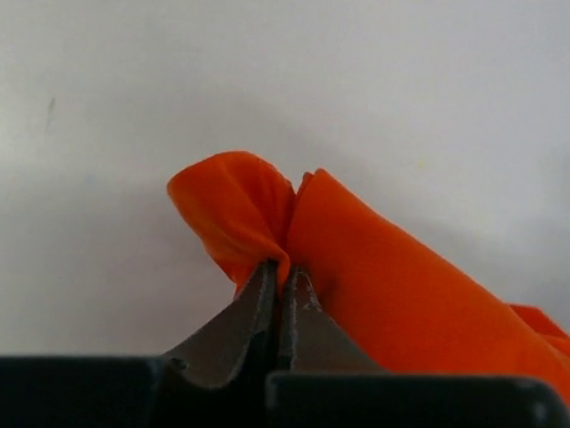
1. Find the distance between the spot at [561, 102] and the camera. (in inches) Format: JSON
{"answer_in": 16.1}
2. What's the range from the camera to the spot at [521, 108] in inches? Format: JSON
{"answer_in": 15.1}
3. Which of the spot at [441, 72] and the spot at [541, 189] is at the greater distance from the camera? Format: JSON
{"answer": "spot at [541, 189]"}
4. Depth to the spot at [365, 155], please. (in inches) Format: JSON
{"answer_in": 12.3}
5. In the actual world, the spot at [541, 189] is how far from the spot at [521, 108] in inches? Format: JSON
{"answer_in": 2.8}
